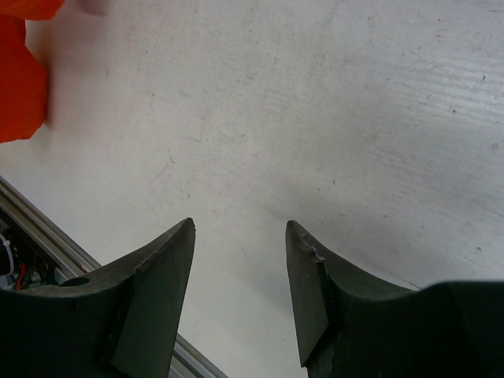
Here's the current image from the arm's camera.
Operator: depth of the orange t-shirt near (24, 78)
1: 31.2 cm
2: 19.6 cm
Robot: 1: 31.2 cm
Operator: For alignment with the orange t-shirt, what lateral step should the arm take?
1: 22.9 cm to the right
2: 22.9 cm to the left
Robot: 2: 22.9 cm to the left
